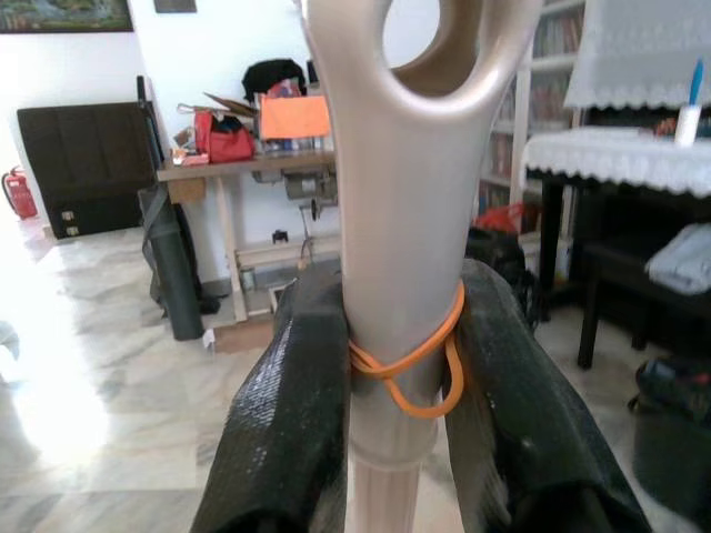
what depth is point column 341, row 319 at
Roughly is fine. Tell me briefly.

3 inches from the camera.

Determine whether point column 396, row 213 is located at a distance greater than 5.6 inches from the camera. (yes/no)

no

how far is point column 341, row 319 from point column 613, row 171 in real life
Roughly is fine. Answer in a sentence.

They're about 57 inches apart.

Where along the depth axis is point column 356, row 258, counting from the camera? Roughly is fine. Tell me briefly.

About 3 inches.

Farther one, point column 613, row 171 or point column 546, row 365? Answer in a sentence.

It's point column 613, row 171.

